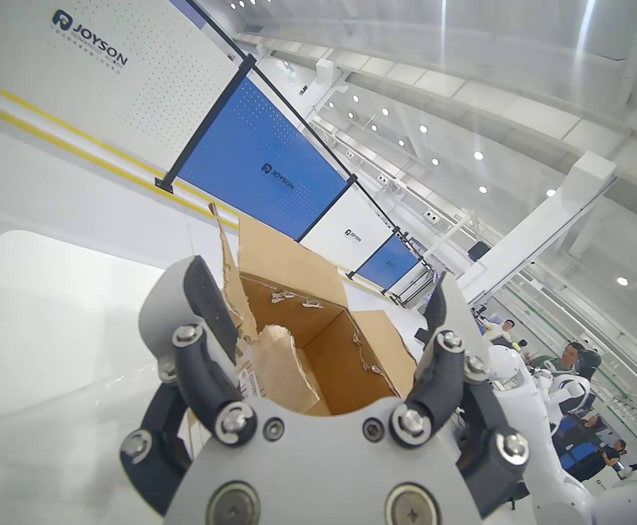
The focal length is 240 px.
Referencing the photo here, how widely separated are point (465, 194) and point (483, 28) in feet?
11.80

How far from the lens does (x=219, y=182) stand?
2044mm

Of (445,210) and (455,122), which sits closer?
(455,122)

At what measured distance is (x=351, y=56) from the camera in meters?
6.80

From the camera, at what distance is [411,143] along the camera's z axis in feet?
23.25

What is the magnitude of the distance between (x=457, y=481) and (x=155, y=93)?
2174 millimetres

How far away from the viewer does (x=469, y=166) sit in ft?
19.83

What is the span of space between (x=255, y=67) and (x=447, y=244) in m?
6.06

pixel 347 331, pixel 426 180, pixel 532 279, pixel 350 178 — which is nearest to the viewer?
pixel 347 331

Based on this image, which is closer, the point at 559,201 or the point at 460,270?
the point at 559,201

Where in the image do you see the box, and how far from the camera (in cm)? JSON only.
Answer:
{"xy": [318, 338], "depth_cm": 57.6}

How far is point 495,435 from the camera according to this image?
0.212ft

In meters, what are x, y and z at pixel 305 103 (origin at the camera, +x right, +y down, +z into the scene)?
(-0.632, -5.254, 7.672)

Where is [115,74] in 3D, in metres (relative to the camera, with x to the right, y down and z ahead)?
(-1.286, -1.155, 1.329)

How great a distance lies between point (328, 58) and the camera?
23.417 feet

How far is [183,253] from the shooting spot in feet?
4.94

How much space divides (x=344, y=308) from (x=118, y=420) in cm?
41.7

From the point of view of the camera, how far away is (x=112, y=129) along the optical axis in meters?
1.52
